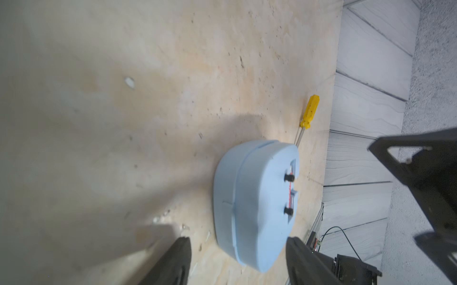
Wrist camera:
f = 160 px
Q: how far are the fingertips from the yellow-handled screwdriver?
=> 27.1 cm in a straight line.
